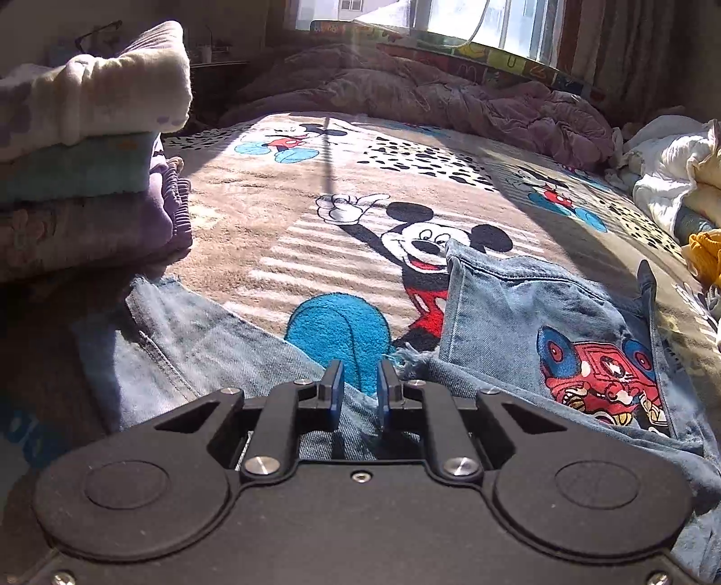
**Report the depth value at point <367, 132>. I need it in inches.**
About 33.1 in.

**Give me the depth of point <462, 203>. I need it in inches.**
About 18.6 in.

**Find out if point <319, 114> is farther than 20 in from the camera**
Yes.

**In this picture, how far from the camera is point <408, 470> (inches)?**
About 2.4 in.

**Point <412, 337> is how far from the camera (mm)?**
About 238 mm.

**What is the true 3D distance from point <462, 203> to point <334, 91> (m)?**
About 0.935 m.

